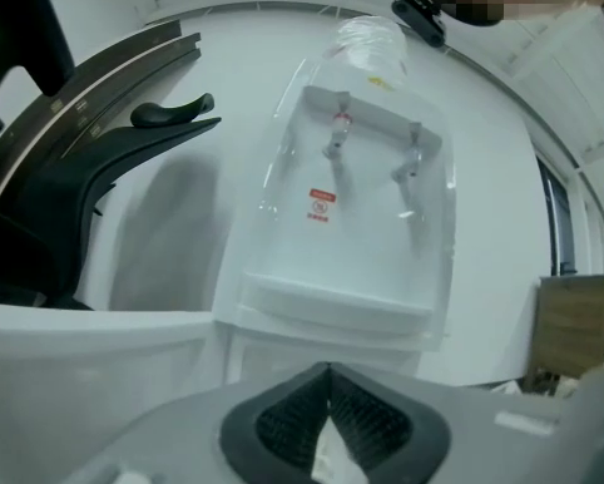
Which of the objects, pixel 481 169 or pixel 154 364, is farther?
pixel 481 169

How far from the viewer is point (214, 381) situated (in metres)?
0.194

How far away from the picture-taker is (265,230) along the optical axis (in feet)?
0.695

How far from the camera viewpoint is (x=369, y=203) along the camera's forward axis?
0.243 m

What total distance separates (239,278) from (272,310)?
46 millimetres

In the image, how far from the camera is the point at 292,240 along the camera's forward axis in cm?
22.3

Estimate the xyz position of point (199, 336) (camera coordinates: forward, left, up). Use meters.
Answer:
(0.168, 0.108, -0.094)

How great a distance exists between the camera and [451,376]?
1.722 ft

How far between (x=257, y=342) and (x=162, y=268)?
638 millimetres

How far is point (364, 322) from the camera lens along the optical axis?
6.75 inches

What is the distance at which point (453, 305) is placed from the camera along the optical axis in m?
0.600

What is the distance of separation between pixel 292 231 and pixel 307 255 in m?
0.033

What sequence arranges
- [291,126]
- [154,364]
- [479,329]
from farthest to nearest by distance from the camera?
1. [479,329]
2. [291,126]
3. [154,364]

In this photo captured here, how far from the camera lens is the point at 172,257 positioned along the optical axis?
2.122 feet

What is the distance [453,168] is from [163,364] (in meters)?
0.465

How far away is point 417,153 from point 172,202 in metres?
0.824

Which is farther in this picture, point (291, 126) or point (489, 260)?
point (489, 260)

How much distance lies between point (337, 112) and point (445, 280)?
277mm

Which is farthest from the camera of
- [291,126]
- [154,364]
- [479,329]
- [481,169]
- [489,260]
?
[481,169]

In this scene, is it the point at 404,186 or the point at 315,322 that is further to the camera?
the point at 404,186

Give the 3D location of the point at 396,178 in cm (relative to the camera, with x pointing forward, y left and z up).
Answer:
(25.5, -13.6, 9.6)

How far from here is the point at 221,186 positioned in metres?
0.713

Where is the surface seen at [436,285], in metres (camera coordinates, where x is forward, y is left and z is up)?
(0.204, -0.174, -0.052)
